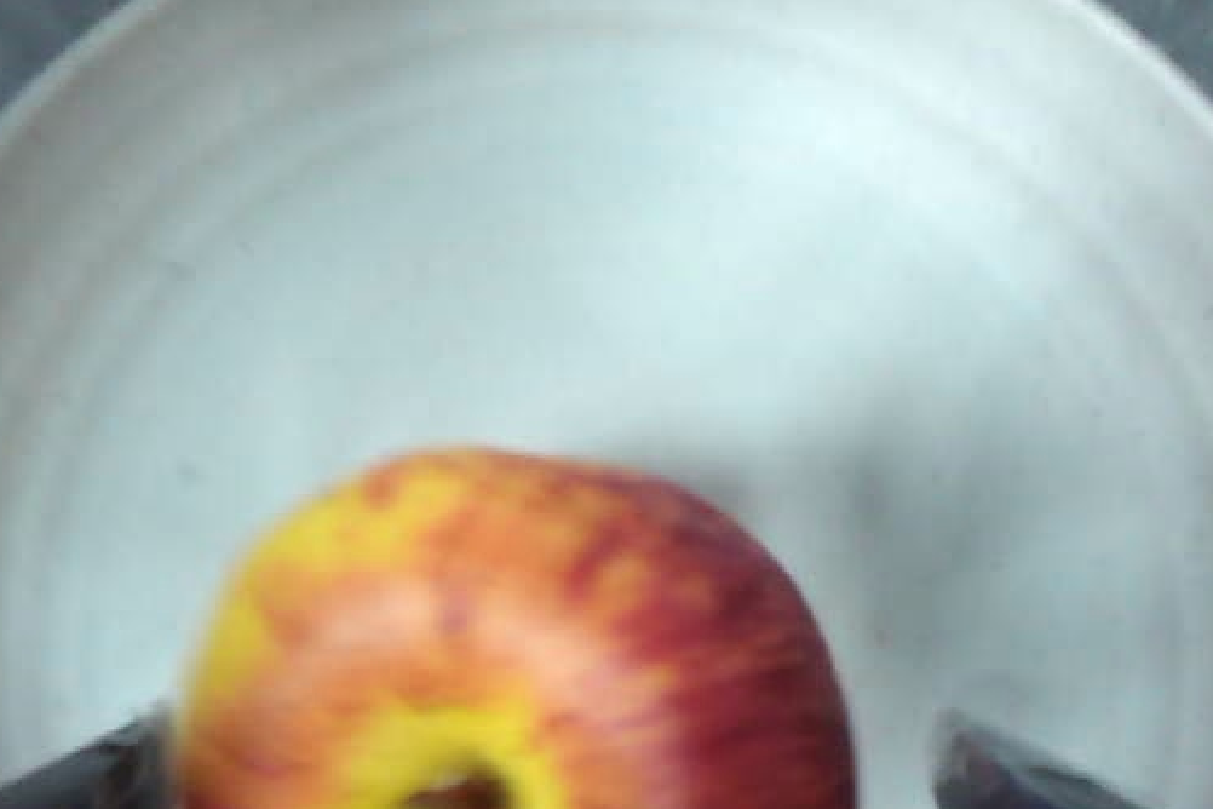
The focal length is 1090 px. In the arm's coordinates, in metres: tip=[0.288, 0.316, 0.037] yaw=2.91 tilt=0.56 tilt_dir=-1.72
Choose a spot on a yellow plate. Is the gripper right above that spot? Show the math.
Yellow plate: pixel (499, 243)
Going straight down, the gripper lands at: (563, 740)
Offset right in the image ≈ -0.013 m
Offset up in the image ≈ 0.076 m
Image right, in the arm's axes = (cos(yaw), sin(yaw)) = (cos(2.91), sin(2.91)) = (-0.973, 0.230)
Image up, in the arm's axes = (-sin(yaw), cos(yaw)) = (-0.230, -0.973)
Move = offset right · image right + offset up · image up = -0.013 · (-0.973, 0.230) + 0.076 · (-0.230, -0.973) = (-0.005, -0.077) m
Goal = tip + move = (0.288, 0.316) + (-0.005, -0.077) = (0.283, 0.239) m
Length of the move = √((-0.005)² + (-0.077)²) = 0.077 m
Lined up (within 0.02 m)? 0.077 ≥ 0.02, so no
